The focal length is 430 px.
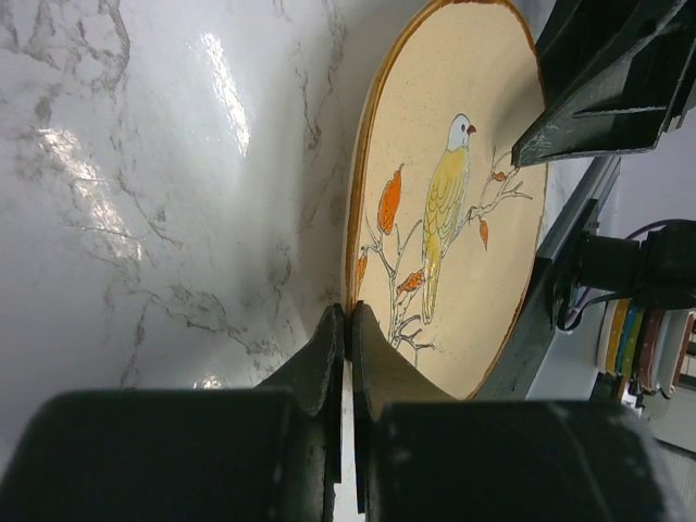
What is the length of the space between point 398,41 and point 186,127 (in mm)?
91

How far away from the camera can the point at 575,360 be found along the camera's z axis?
2.251 ft

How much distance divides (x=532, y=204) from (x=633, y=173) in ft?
1.86

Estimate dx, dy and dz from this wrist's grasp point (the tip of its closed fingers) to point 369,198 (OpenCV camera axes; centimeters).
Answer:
(0.7, -4.3, 1.4)

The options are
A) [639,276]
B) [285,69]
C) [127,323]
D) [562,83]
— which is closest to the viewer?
[127,323]

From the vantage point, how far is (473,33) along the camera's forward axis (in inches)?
7.33

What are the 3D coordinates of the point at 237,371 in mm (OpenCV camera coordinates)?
(-38, 36, 140)

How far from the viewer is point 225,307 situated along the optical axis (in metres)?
0.13

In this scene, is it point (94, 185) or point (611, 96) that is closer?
point (94, 185)

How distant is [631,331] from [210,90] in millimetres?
934

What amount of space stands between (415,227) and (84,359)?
0.444 feet

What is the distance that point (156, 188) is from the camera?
108mm

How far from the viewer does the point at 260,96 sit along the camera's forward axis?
0.13 meters

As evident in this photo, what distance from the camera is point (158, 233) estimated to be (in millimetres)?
111

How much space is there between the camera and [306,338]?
0.538 feet

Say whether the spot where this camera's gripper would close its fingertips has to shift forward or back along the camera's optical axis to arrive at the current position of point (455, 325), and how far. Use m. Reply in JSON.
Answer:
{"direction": "forward", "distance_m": 0.089}

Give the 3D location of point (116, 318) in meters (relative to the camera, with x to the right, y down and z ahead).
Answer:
(-0.059, 0.014, 0.106)

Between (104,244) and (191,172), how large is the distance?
0.03 m

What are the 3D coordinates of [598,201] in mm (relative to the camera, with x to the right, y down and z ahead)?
(348, -87, 601)

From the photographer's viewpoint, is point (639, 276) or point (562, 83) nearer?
point (562, 83)

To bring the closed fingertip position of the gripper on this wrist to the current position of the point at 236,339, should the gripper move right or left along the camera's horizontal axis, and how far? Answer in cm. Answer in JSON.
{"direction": "left", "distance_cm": 3.6}

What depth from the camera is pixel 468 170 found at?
0.721 feet

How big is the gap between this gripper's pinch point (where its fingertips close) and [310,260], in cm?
2.6

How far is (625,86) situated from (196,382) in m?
0.25

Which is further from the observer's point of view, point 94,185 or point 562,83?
point 562,83

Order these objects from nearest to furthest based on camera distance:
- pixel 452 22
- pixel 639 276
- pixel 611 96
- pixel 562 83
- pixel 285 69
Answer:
1. pixel 285 69
2. pixel 452 22
3. pixel 611 96
4. pixel 562 83
5. pixel 639 276

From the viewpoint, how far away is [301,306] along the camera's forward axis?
159 millimetres
